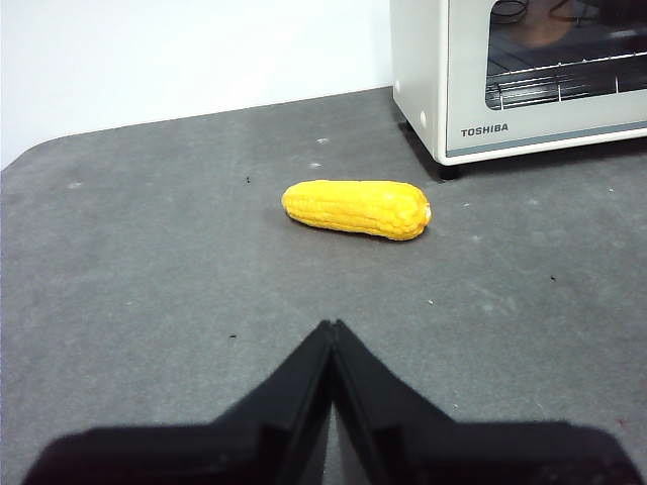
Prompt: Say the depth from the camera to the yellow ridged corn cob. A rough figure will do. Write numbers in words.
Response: Fourteen inches.

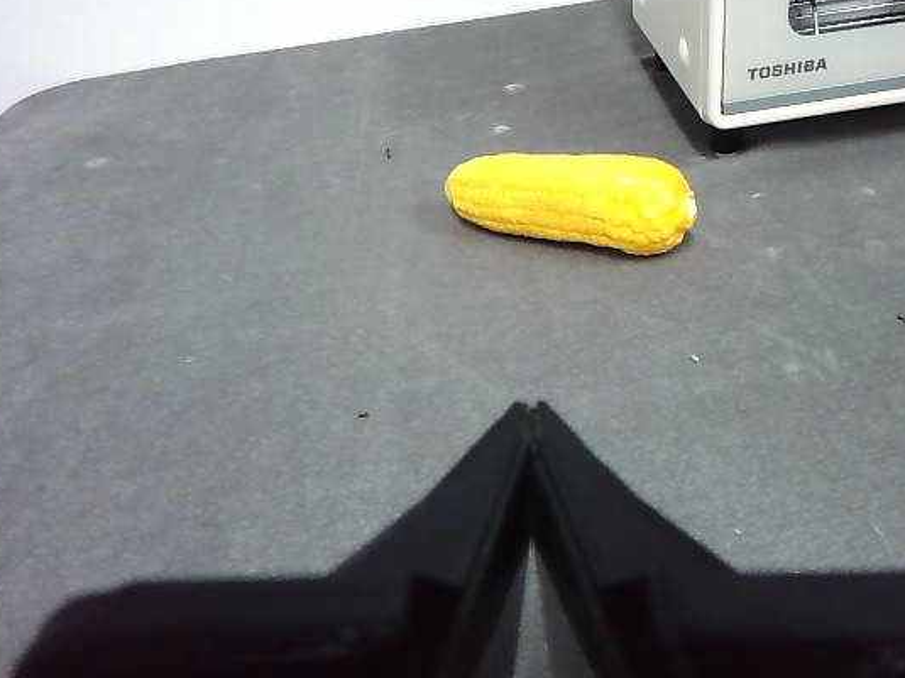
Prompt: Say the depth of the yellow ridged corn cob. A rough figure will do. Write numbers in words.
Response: Fourteen inches.

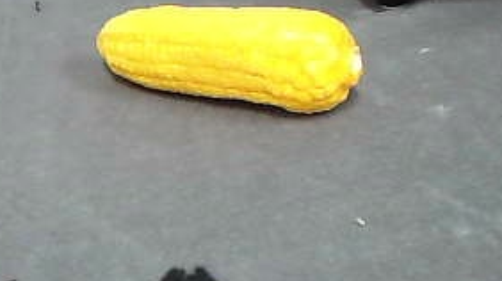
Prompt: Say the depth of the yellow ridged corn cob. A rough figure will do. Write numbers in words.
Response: Thirteen inches.

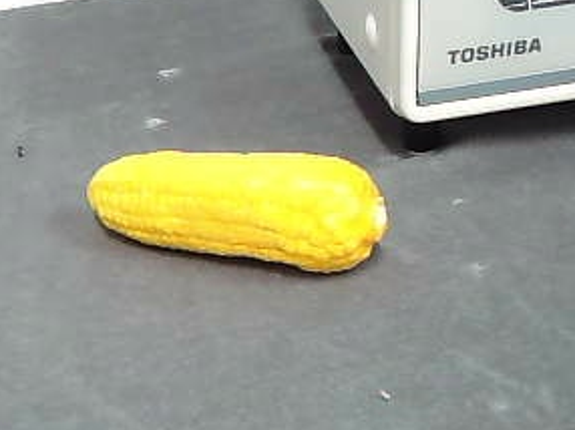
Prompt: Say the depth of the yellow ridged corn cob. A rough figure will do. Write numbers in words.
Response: Thirteen inches.

